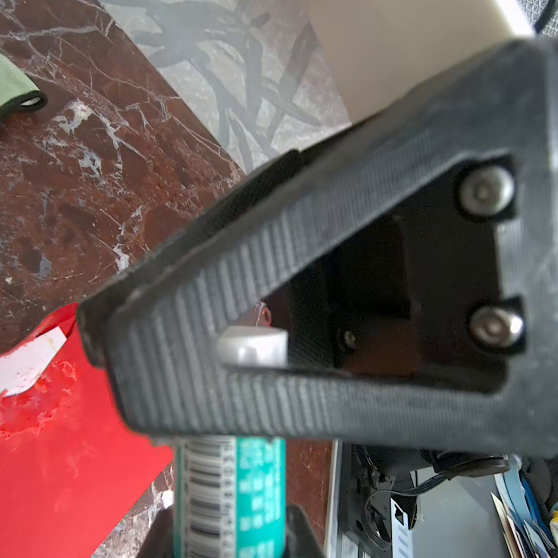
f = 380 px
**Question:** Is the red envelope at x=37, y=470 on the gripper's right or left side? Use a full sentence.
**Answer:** Horizontally, the red envelope at x=37, y=470 is offset from the gripper to the left.

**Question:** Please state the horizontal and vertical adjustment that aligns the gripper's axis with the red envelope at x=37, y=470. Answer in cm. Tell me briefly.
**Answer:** Shift 10.0 centimetres to the left and 7.1 centimetres down.

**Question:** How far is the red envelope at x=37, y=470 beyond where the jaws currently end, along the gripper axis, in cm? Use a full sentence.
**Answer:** The red envelope at x=37, y=470 lies ahead of the gripper tips, along the gripper axis, by 8.0 centimetres.

